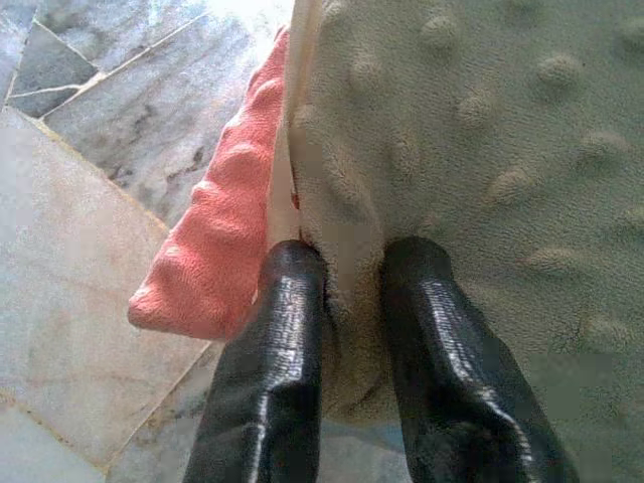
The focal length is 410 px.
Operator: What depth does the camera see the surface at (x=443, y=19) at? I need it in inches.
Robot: 3.4 in
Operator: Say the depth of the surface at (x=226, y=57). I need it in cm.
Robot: 57.1 cm
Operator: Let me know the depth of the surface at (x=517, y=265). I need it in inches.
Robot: 3.7 in
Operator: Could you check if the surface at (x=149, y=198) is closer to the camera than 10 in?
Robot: no
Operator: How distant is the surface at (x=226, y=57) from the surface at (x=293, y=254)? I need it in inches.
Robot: 22.2 in
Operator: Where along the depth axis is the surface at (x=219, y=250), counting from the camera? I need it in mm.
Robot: 111 mm
